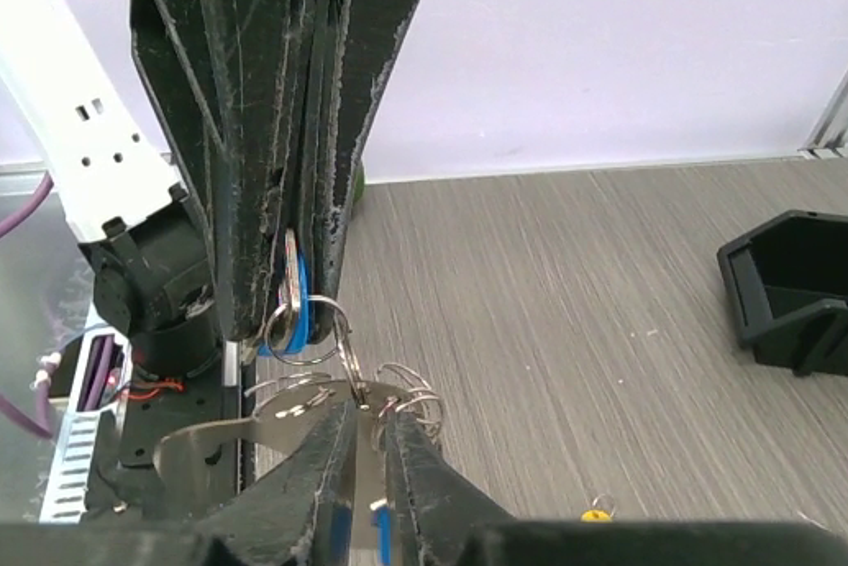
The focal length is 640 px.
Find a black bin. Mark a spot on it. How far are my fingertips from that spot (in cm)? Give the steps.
Where the fingertips would meet: pixel (367, 423), depth ≈ 14.9 cm
Black bin: pixel (812, 279), depth ≈ 56.6 cm
Forward = object depth - fingertip depth = 56.6 - 14.9 = 41.7 cm
Right of the fingertips ≈ 38.8 cm
Down from the fingertips ≈ -7.6 cm
Total distance = √(forward² + right² + down²) = √(41.7² + 38.8² + (-7.6)²) = 57.5 cm
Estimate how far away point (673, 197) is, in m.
0.674
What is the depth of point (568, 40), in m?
0.671
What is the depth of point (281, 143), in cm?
11.8
